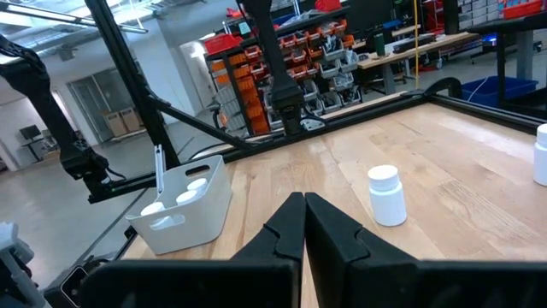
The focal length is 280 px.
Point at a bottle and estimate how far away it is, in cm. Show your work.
Pixel: (386, 186)
Edge pixels: (381, 165), (391, 226)
Apparent span = √((391 - 381)² + (226 - 165)²) = 62 px
True span ≈ 8.0 cm
Depth = focal length × true span / apparent span = 280 × 8.0 / 62 = 36.1 cm
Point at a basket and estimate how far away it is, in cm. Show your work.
Pixel: (223, 42)
Edge pixels: (206, 48), (238, 36)
Apparent span = √((238 - 206)² + (48 - 36)²) = 34 px
True span ≈ 33.1 cm
Depth = focal length × true span / apparent span = 280 × 33.1 / 34 = 272.6 cm
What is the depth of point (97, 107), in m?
5.30
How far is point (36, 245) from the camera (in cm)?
285.6
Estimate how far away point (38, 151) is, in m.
5.29
